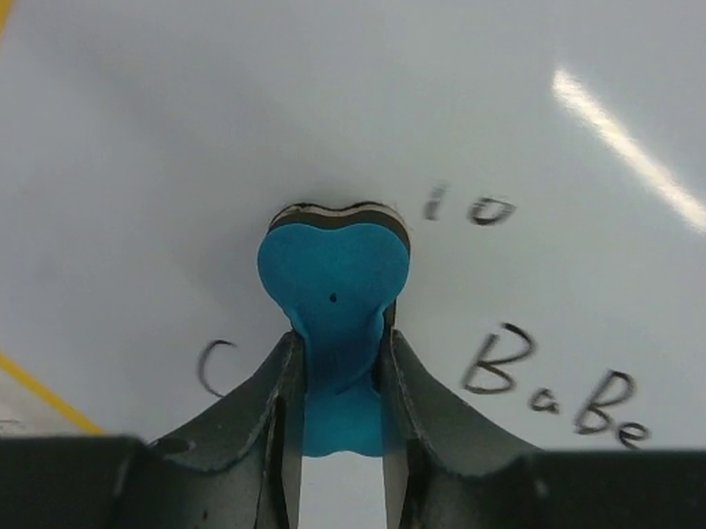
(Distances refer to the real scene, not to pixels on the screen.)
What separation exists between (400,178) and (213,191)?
5.4 centimetres

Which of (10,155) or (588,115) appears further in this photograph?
(10,155)

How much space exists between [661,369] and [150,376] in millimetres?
165

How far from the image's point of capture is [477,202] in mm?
141

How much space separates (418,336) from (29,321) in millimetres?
140

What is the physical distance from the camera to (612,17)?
0.392 ft

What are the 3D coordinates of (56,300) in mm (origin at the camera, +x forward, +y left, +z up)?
(183, 102, -13)

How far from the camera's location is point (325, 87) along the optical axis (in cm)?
13.7

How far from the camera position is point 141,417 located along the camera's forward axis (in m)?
0.199

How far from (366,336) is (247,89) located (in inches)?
2.81

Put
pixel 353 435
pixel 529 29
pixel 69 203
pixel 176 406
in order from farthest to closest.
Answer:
pixel 176 406 > pixel 69 203 > pixel 353 435 > pixel 529 29

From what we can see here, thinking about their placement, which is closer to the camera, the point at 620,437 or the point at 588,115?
the point at 588,115

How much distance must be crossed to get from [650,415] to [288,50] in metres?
0.145

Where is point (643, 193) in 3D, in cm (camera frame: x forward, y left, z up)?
(13.4, -7.2, 1.8)

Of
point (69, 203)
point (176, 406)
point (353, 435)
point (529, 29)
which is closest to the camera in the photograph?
point (529, 29)

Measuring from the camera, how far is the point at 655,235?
13.7 centimetres

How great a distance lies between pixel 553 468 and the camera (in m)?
0.037

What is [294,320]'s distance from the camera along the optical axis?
0.134 metres

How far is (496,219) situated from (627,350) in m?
0.054

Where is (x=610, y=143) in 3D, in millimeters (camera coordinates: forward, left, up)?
(130, -62, 29)

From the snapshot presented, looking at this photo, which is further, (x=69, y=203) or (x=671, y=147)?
(x=69, y=203)

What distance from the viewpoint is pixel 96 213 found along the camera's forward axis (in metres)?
0.165

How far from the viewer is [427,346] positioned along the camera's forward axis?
0.161 metres
